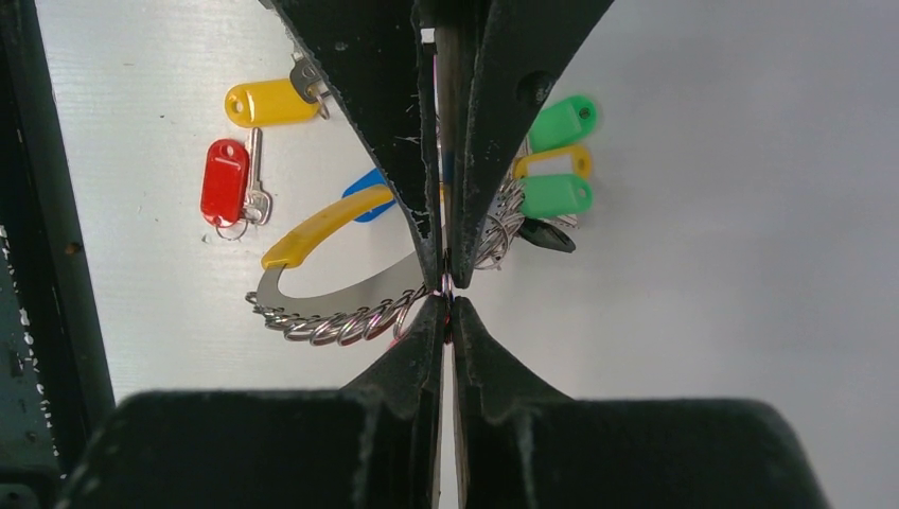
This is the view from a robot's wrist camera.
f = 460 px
The yellow-tagged key at (x=263, y=103) closer than 74 millimetres to the fingertips? Yes or no?
No
How much more must the gripper move forward for its fingers to be level with the red-tagged key at (x=223, y=195)? Tell me briefly.
Looks like 101 millimetres.
How far sideways must you move the gripper to be aligned with the red-tagged key at (x=223, y=195)? Tell me briefly.
124 millimetres left.
